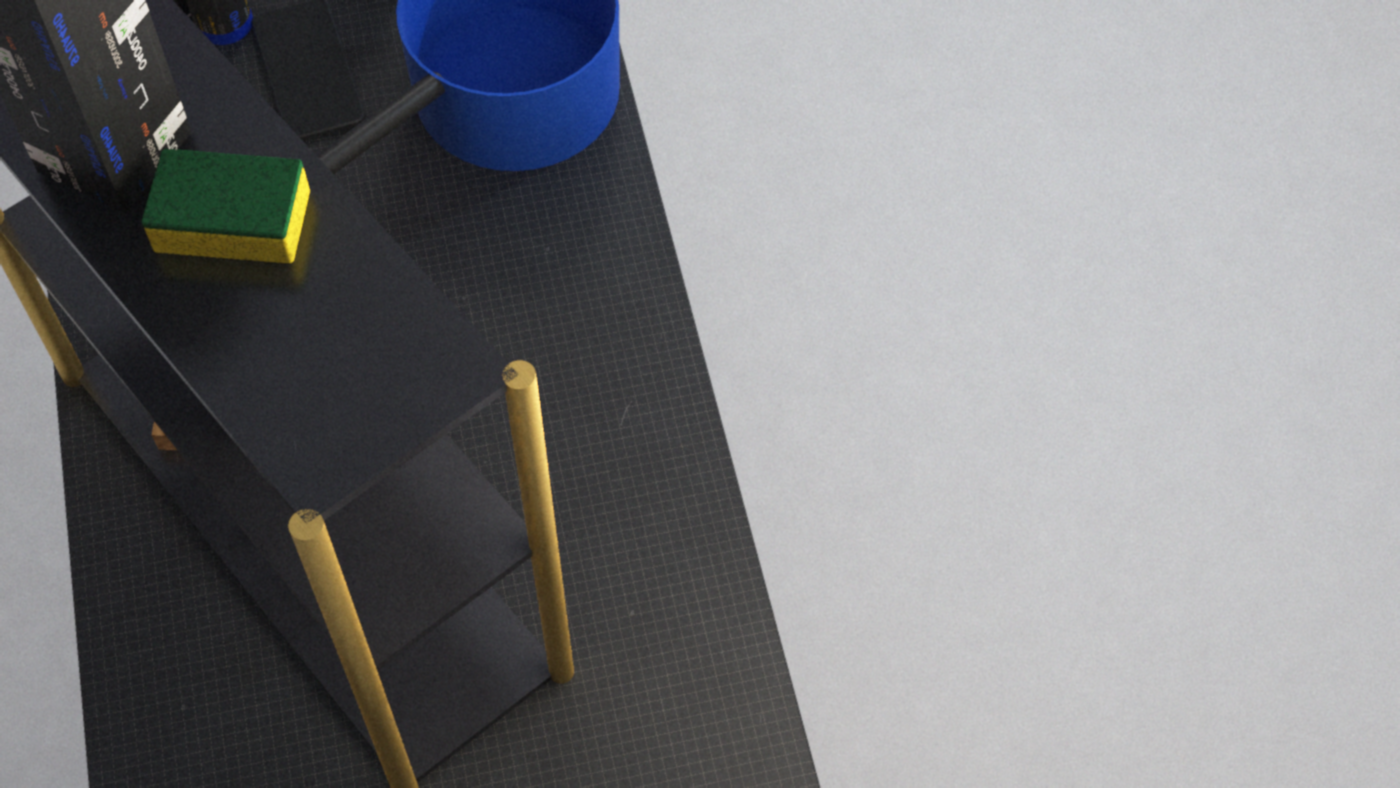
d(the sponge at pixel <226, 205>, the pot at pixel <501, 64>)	0.7 m
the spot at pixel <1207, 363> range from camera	2.7 m
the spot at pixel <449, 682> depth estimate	1.6 m
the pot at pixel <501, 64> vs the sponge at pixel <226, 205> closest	the sponge
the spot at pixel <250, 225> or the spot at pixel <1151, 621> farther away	the spot at pixel <1151, 621>
